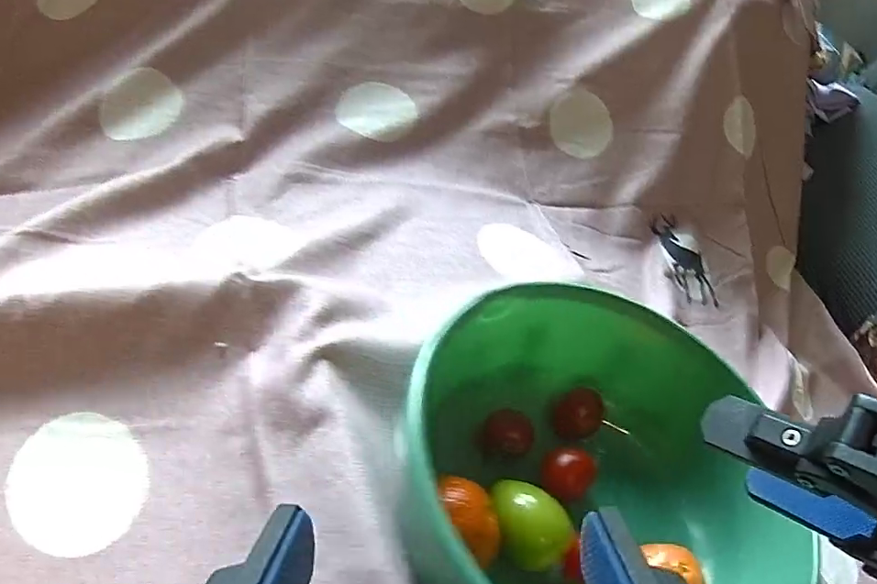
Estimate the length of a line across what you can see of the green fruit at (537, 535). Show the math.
Physical span ≈ 4.1 cm
Endpoints: (524, 482), (546, 570)
Apparent span = √((546 - 524)² + (570 - 482)²) = 91 px
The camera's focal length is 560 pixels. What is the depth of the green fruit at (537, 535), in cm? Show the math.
Distance = focal length × physical span / apparent span = 560 × 4.1 / 91 = 25.2 cm
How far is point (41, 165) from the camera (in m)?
0.297
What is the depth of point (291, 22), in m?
0.408
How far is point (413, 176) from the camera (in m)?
0.436
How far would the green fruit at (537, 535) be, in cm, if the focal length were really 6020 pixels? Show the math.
Distance = focal length × physical span / apparent span = 6020 × 4.1 / 91 = 271.2 cm
